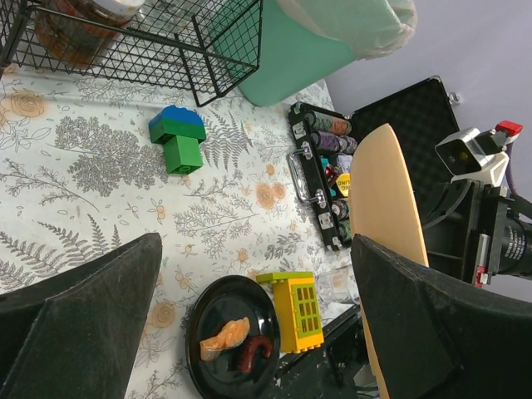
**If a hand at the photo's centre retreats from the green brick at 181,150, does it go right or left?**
Right.

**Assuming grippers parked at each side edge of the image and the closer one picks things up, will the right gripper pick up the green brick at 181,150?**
No.

